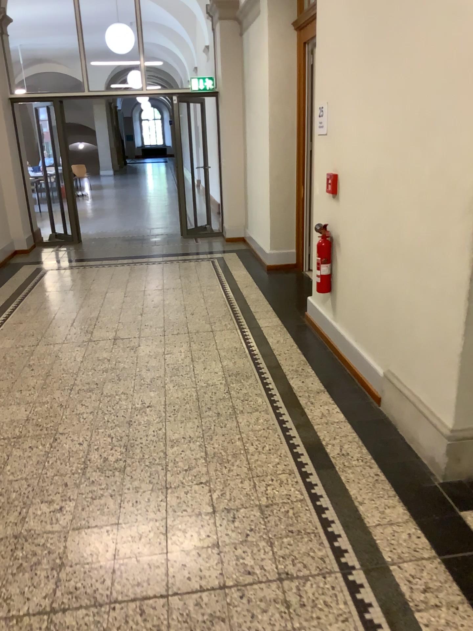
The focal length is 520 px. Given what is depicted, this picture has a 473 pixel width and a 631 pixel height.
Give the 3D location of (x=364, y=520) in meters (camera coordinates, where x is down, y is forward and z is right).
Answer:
(0.87, 2.14, 0.53)

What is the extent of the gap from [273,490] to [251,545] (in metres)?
0.35

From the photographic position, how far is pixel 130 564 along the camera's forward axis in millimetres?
1973

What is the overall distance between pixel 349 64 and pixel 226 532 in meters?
2.71

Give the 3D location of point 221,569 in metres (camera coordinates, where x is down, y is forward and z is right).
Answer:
(0.96, 1.93, -0.05)

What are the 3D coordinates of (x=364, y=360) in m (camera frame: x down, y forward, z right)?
(0.33, 3.32, 0.82)

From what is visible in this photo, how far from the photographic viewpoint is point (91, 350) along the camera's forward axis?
4016 millimetres

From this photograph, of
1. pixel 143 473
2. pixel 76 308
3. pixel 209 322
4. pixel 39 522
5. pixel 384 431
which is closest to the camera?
pixel 39 522

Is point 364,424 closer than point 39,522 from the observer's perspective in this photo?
No

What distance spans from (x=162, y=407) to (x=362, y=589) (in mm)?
1636

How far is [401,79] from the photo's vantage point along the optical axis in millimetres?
2512

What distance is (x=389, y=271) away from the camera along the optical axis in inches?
112

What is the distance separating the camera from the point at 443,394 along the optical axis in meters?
2.33

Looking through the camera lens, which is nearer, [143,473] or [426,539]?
[426,539]

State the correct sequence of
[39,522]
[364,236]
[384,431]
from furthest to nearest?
1. [364,236]
2. [384,431]
3. [39,522]

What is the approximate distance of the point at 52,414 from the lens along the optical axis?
310 cm

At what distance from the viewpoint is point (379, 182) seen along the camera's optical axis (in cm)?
290

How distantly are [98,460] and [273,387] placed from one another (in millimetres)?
1215

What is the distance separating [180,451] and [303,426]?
0.69m

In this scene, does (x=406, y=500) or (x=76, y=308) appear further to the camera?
(x=76, y=308)

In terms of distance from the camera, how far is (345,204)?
3.51 metres

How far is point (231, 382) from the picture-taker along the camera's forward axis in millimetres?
3447

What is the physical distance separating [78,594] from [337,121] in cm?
309
